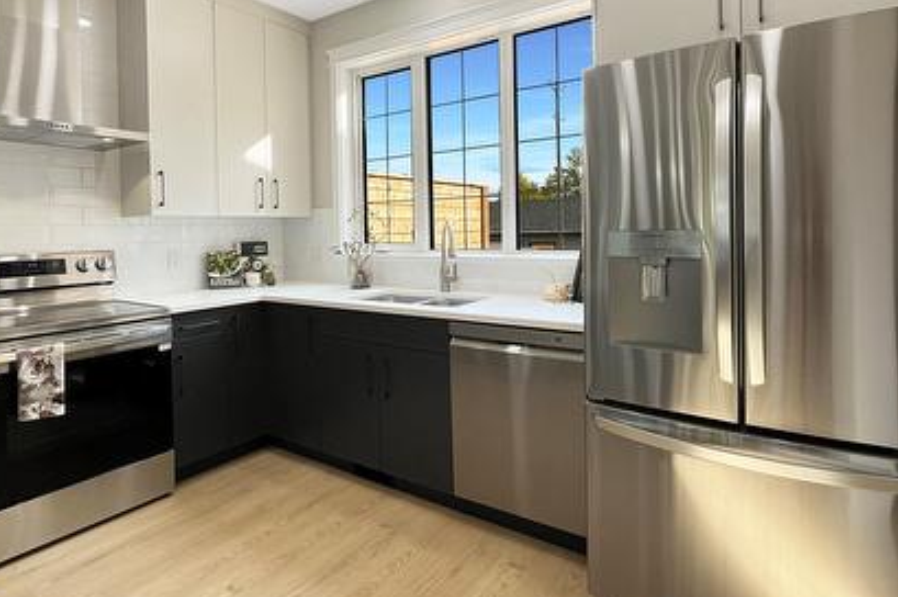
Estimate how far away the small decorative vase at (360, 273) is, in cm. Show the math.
Endpoints: (361, 258), (361, 289)
Actual size ~ 20.1 cm
Size in pixels = 289 - 258 = 31 px
Focal length ~ 530 px
Depth = focal length * actual size / size in pixels = 530 * 20.1 / 31 = 343.6 cm
